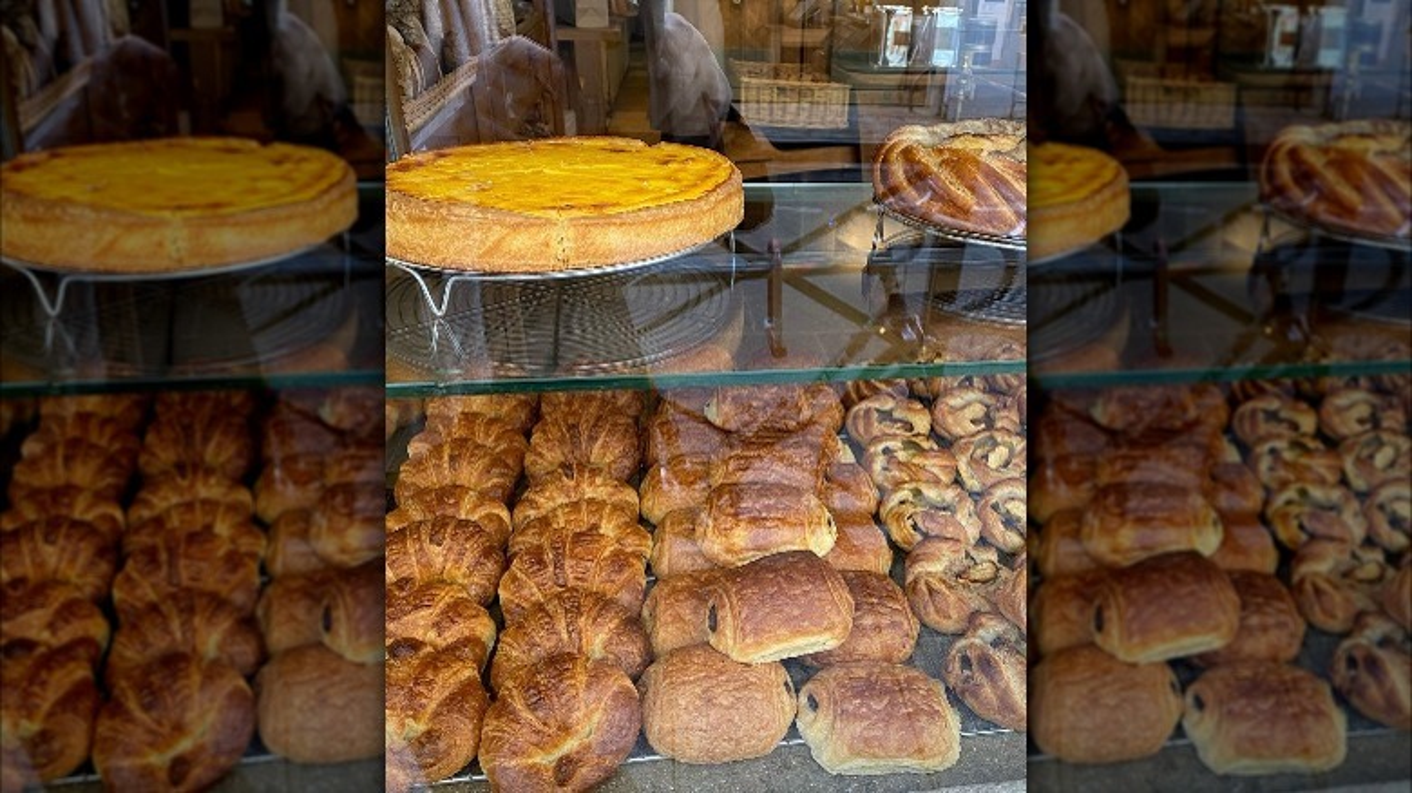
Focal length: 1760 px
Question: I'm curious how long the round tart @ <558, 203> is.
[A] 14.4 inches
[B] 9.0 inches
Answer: [B]

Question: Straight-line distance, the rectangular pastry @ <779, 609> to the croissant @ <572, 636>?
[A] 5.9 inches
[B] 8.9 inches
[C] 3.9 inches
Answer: [A]

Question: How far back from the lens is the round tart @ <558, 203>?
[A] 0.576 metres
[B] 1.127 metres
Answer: [B]

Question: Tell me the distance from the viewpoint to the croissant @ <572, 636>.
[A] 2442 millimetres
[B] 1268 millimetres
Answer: [B]

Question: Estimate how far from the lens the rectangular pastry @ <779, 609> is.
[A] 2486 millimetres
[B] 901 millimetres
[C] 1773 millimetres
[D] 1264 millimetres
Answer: [D]

